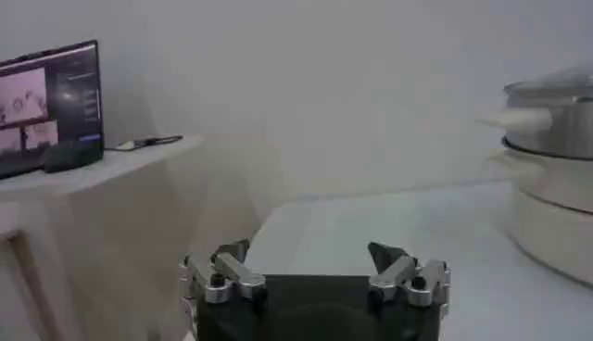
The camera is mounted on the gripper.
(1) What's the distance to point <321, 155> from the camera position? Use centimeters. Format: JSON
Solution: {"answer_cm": 76.3}
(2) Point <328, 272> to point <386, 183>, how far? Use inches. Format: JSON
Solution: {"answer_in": 13.9}
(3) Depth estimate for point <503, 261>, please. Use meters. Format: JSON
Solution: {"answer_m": 0.406}
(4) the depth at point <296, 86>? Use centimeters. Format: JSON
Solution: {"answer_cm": 73.0}
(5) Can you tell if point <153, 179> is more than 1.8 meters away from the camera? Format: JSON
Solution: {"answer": false}
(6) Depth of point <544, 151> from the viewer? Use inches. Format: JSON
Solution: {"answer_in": 13.2}
